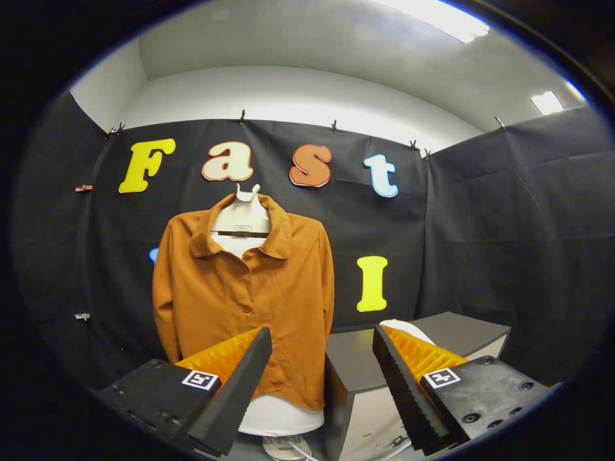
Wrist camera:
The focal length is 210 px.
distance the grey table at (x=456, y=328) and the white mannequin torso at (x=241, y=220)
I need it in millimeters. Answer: 697 mm.
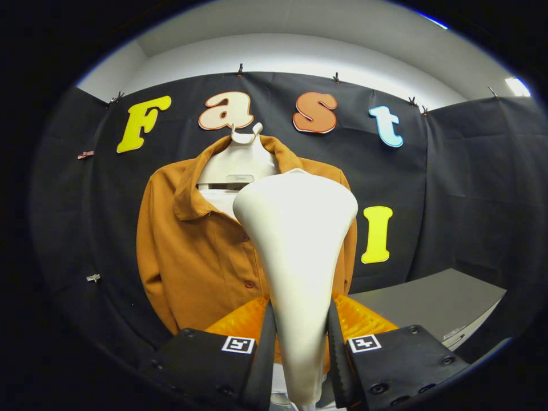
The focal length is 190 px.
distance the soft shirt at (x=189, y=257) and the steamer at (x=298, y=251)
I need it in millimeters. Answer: 235 mm.
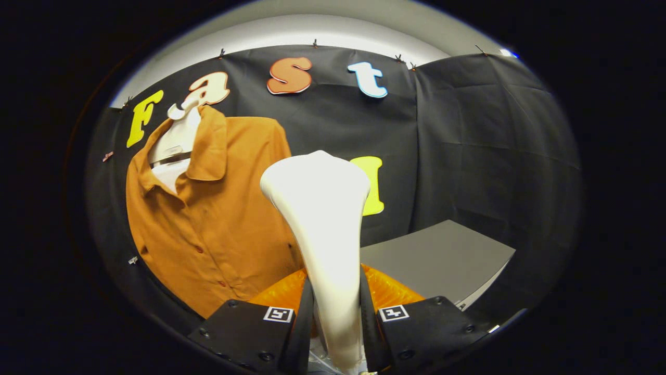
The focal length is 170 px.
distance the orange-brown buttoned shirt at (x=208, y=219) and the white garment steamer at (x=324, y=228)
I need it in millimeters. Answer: 232 mm.
